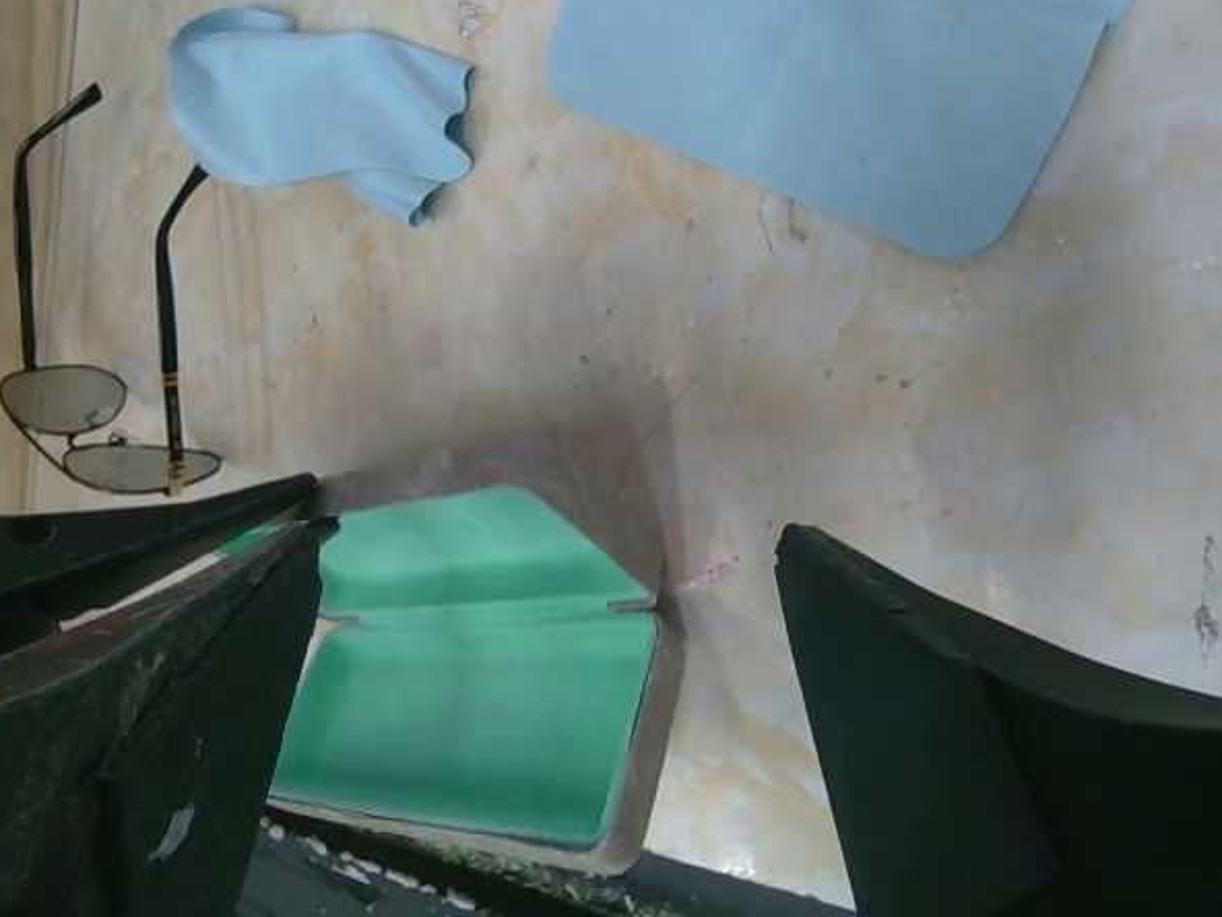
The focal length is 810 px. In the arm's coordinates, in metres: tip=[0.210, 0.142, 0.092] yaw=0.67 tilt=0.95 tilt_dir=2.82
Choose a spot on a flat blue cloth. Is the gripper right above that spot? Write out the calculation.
Flat blue cloth: pixel (843, 50)
Going straight down, the gripper lands at: (748, 473)
Offset right in the picture ≈ 0.022 m
Offset up in the picture ≈ 0.102 m
Picture right, in the arm's axes = (cos(yaw), sin(yaw)) = (cos(0.67), sin(0.67)) = (0.784, 0.621)
Picture up, in the arm's axes = (-sin(yaw), cos(yaw)) = (-0.621, 0.784)
Move = offset right × picture right + offset up × picture up = 0.022 × (0.784, 0.621) + 0.102 × (-0.621, 0.784) = (-0.046, 0.094) m
New position = tip + move = (0.210, 0.142) + (-0.046, 0.094) = (0.164, 0.236) m
Distance to move = √((-0.046)² + 0.094²) = 0.105 m
Lined up (within 0.02 m)? 0.105 ≥ 0.02, so no
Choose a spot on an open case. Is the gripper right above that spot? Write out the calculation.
Open case: pixel (473, 692)
Going straight down, the gripper lands at: (748, 473)
Offset right in the picture ≈ -0.081 m
Offset up in the picture ≈ -0.076 m
Picture right, in the arm's axes = (cos(yaw), sin(yaw)) = (cos(0.67), sin(0.67)) = (0.784, 0.621)
Picture up, in the arm's axes = (-sin(yaw), cos(yaw)) = (-0.621, 0.784)
Move = offset right × picture right + offset up × picture up = -0.081 × (0.784, 0.621) + (-0.076) × (-0.621, 0.784) = (-0.016, -0.110) m
New position = tip + move = (0.210, 0.142) + (-0.016, -0.110) = (0.194, 0.032) m
Distance to move = √((-0.016)² + (-0.110)²) = 0.111 m
Lined up (within 0.02 m)? 0.111 ≥ 0.02, so no
